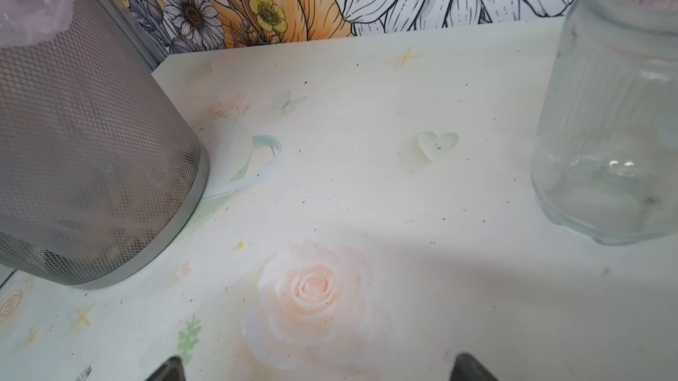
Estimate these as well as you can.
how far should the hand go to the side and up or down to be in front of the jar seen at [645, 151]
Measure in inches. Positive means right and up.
[5.2, 1.9]
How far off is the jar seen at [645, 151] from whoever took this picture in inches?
4.8
